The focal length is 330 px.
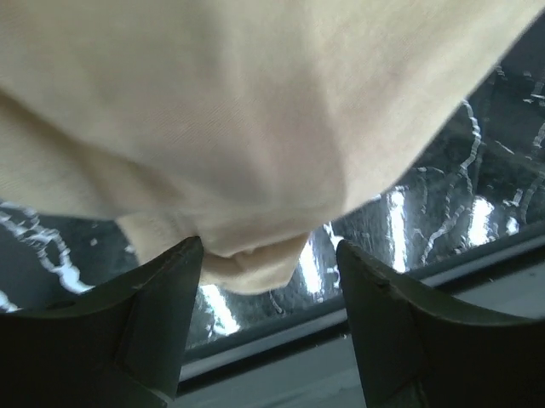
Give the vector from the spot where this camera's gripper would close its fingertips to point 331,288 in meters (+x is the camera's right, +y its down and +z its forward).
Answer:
(0.037, 0.030, 0.049)

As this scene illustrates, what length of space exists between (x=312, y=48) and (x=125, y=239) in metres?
0.111

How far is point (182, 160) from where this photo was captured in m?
0.118

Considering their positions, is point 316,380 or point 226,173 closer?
point 226,173

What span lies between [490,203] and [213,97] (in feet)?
0.566

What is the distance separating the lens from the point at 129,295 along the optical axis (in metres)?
0.080

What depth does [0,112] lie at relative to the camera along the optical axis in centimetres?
10.1

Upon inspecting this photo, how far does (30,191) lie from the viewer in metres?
0.113

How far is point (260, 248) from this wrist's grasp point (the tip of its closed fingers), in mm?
4

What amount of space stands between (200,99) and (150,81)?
17 mm

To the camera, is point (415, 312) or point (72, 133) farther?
point (72, 133)

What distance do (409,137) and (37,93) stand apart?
13.0 centimetres

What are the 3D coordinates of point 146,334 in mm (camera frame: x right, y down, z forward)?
(-33, 33, 85)

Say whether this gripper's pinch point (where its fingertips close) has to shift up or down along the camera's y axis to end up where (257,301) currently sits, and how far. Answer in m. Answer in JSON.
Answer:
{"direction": "down", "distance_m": 0.034}

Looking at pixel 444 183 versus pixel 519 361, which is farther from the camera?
pixel 444 183

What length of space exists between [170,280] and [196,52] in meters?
0.073

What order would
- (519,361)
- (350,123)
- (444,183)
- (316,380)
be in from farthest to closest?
1. (316,380)
2. (444,183)
3. (350,123)
4. (519,361)

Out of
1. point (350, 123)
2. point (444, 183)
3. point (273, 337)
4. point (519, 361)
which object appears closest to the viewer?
point (519, 361)

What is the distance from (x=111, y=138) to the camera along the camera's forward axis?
113 mm

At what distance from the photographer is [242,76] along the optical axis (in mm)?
109

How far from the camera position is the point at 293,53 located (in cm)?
11.0

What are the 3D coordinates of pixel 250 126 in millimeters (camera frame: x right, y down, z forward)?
(-8, -28, 116)

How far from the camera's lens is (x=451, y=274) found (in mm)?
226

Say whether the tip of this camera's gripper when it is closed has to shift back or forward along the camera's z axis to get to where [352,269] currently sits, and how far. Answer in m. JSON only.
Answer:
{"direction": "back", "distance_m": 0.023}

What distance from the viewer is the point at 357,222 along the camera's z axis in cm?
17.5

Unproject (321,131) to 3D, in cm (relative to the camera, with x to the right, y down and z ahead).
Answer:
(1.7, -2.8, 12.2)

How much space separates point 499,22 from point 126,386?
164 millimetres
